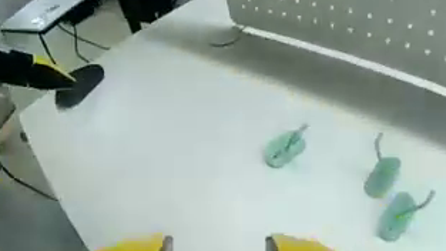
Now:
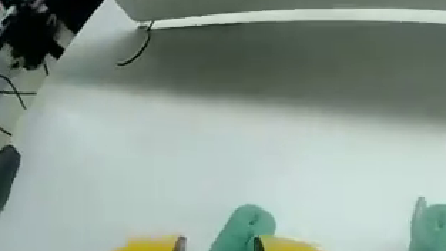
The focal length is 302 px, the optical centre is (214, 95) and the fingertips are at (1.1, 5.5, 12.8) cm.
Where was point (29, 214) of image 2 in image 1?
[99, 123]
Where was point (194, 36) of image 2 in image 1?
[275, 46]
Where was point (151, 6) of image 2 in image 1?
[254, 17]
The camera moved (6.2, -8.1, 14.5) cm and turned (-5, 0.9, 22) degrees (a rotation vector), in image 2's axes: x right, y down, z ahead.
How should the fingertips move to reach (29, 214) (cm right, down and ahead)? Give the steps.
Same point in image 1: (99, 123)
Lens distortion: too large to triangulate
Estimated depth ≈ 26.7 cm
Right of the camera ≈ -20.3 cm
Down from the camera ≈ 13.1 cm
Offset = (right, down, depth) - fingertips = (-20.3, 13.1, 26.7) - (1.1, 5.5, 12.8) = (-21.4, 7.6, 13.9) cm
Would the fingertips close on that exact spot? no
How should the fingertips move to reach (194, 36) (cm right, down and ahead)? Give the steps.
Same point in image 1: (275, 46)
Lens distortion: small
With the camera's turn undone = (275, 46) rotated by (5, -0.9, -22) degrees = (243, 0)
Shift in x = 243 - 194 = 49 px
Pixels from centre = 243 - 214 = 29 px
Depth = (focal length * move right - pixels from centre * move ahead) / shift = (302 * 6.2 - 29 * 14.5) / 49 = (1872.4 - 420.5) / 49 = 1451.9 / 49 = 29.6 cm
Right of the camera = (x - centre x) * depth / focal length = (194 - 214) * 29.6 / 302 = -2.0 cm
Down from the camera = (y - centre y) * depth / focal length = (36 - 95) * 29.6 / 302 = -5.8 cm
Offset = (right, down, depth) - fingertips = (-2.0, -5.8, 29.6) - (1.1, 5.5, 12.8) = (-3.1, -11.3, 16.8) cm
Would the fingertips close on that exact spot? no
